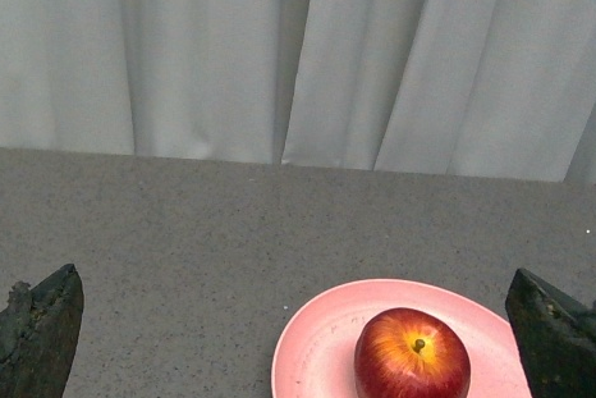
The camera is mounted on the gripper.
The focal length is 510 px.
fingertips to the apple along approach axis:
155 millimeters.
wrist-cam gripper alignment to the apple:
101 millimeters to the right, 204 millimeters down.
